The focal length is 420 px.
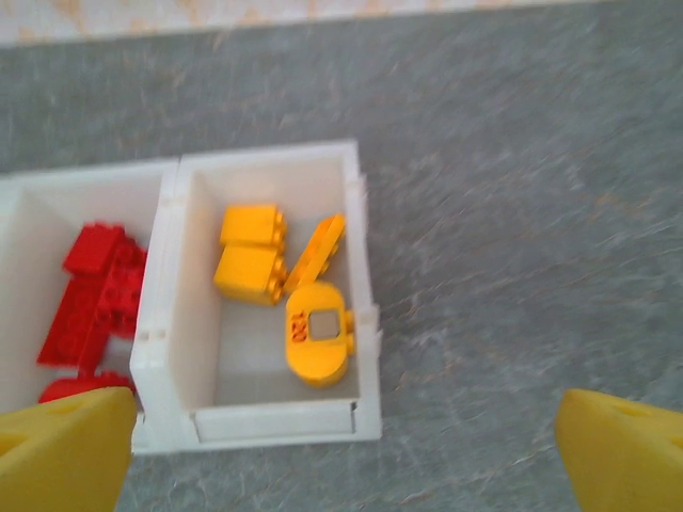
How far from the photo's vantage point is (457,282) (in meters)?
0.310

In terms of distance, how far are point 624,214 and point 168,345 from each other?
34.0 cm

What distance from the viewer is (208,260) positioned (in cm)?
28.7

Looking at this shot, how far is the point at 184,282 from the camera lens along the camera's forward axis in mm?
248

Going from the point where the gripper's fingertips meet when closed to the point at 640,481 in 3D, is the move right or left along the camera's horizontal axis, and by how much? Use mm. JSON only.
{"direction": "right", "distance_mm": 49}

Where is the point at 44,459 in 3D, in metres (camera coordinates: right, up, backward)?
(-0.048, -0.033, -0.066)

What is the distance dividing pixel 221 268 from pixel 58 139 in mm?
268

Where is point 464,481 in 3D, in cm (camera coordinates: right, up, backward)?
(7.2, -13.9, -25.0)

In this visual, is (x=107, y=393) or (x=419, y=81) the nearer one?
(x=107, y=393)

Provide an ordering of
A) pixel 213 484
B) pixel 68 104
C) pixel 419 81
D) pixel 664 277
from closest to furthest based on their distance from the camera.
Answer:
pixel 213 484 → pixel 664 277 → pixel 419 81 → pixel 68 104

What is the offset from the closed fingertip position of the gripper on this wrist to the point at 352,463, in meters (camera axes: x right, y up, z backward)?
(0.004, -0.097, -0.167)

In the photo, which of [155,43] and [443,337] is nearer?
[443,337]

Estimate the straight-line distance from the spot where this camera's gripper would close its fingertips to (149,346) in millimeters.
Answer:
168

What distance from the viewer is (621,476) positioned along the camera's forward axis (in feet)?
0.240

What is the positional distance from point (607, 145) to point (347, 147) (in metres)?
0.240

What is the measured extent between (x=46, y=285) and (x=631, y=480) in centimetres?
34.6

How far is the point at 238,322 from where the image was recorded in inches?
12.01

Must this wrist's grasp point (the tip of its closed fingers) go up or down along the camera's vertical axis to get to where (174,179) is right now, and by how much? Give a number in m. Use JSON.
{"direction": "up", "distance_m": 0.083}

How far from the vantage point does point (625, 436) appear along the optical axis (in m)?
0.072

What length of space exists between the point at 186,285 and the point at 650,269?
324mm

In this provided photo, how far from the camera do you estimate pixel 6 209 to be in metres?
0.275

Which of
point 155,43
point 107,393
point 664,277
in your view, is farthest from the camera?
point 155,43

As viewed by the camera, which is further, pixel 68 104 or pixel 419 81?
pixel 68 104

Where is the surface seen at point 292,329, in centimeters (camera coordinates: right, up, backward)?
(-3.4, -4.9, -26.8)

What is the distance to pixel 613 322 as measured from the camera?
0.943 ft

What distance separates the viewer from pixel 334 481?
25.6 centimetres

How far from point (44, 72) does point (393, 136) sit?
0.406 metres
